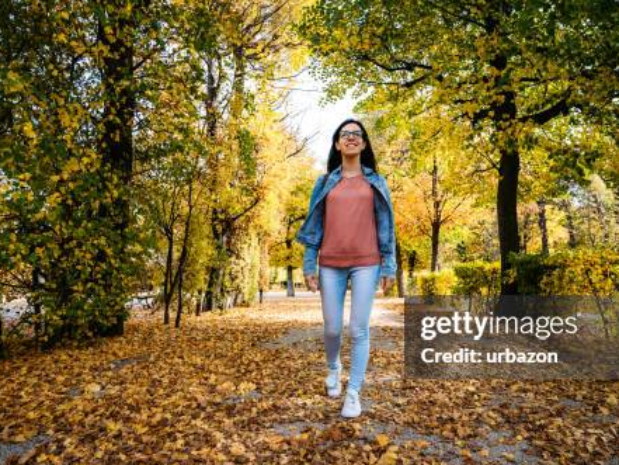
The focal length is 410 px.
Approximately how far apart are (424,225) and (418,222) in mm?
335

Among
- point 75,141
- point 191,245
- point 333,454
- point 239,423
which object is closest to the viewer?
point 333,454

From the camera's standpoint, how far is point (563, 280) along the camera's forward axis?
6.27 meters

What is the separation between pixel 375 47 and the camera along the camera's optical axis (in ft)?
28.8

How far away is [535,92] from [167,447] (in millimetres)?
10186

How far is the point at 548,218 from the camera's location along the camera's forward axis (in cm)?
2423

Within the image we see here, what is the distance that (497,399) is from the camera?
12.8 ft

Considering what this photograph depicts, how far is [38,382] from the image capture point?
4.62m

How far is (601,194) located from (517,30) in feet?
96.7

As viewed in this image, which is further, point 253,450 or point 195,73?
point 195,73

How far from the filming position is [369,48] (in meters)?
8.83

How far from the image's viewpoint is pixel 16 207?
4847 mm

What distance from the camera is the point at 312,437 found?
2.92 metres

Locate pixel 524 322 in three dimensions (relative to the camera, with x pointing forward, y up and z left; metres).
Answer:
(7.76, -1.77, -4.23)

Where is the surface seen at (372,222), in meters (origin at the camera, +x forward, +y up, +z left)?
(3.32, 0.08, -0.52)

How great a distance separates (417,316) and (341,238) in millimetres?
4968

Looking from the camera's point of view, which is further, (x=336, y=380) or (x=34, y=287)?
(x=34, y=287)

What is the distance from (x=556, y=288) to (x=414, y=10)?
5.58 meters

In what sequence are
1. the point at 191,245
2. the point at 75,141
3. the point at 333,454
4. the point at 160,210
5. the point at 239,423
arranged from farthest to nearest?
the point at 191,245 → the point at 160,210 → the point at 75,141 → the point at 239,423 → the point at 333,454

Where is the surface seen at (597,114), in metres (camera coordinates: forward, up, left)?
(7.21, 2.14, -5.25)

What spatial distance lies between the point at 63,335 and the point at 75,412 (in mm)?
3918

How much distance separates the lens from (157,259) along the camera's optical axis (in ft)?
37.1

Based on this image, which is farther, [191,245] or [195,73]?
[191,245]
